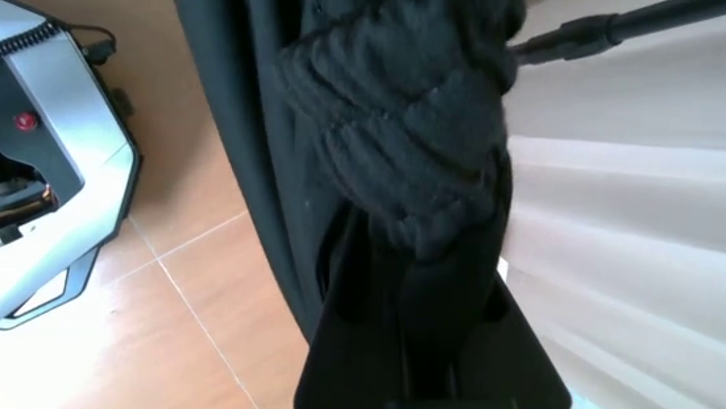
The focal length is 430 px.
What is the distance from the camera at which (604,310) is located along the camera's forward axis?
0.892 metres

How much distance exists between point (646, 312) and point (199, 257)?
0.992 m

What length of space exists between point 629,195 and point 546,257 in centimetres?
38.4

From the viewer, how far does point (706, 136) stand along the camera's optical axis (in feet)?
1.614

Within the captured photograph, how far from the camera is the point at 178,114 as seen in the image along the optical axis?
1.012 m

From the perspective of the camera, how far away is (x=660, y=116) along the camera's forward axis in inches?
21.48

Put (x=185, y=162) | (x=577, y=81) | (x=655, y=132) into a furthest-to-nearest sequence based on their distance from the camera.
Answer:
1. (x=185, y=162)
2. (x=577, y=81)
3. (x=655, y=132)

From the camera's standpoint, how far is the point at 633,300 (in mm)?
783

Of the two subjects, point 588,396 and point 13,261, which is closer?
point 13,261

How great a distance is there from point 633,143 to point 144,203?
1005mm

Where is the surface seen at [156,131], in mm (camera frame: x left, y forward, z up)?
(487, 1002, 172)

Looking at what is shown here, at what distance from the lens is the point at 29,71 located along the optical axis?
2.304ft

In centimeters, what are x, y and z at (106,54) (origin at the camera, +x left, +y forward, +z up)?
(46.7, 77.4, 27.2)

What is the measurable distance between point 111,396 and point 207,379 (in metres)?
0.233

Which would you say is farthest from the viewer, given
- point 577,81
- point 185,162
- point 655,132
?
point 185,162

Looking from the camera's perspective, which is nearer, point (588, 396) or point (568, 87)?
point (568, 87)

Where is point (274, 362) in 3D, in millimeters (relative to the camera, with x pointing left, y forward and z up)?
(250, 1198, -445)

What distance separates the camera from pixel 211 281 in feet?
3.618

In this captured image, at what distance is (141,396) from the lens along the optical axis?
110.2 centimetres

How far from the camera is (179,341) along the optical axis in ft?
3.635

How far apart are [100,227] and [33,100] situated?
0.772ft

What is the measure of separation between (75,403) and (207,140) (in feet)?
2.421

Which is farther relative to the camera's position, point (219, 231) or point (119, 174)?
point (219, 231)
